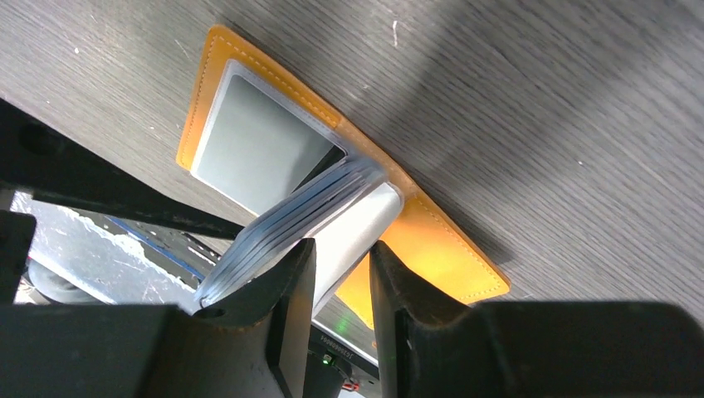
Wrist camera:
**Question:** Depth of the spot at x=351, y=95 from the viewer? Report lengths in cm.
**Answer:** About 13.3 cm.

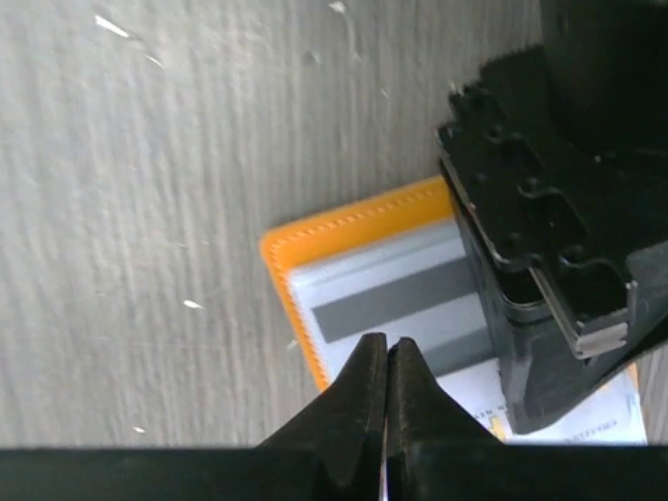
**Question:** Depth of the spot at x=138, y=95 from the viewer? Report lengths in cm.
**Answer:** About 16.8 cm.

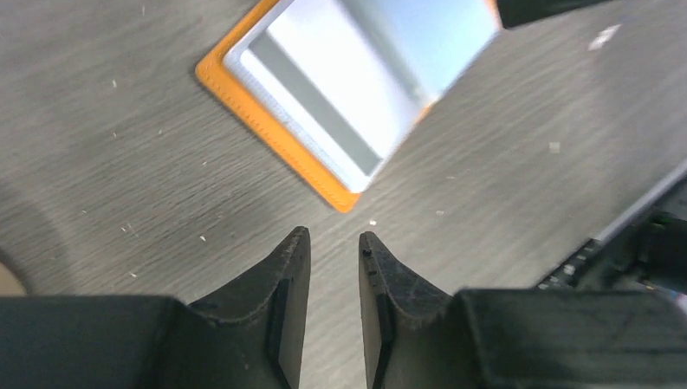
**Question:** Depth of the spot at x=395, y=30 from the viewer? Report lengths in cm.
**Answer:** About 19.5 cm.

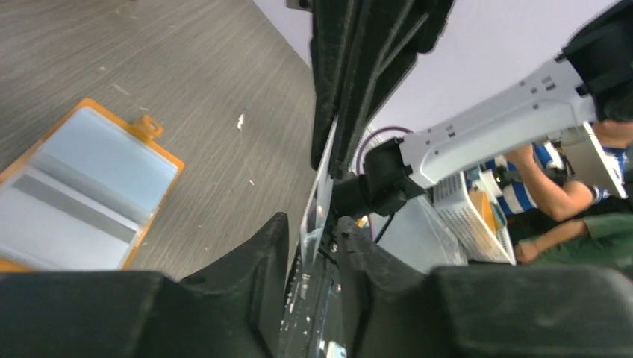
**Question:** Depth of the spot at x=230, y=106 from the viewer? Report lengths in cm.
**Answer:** About 43.3 cm.

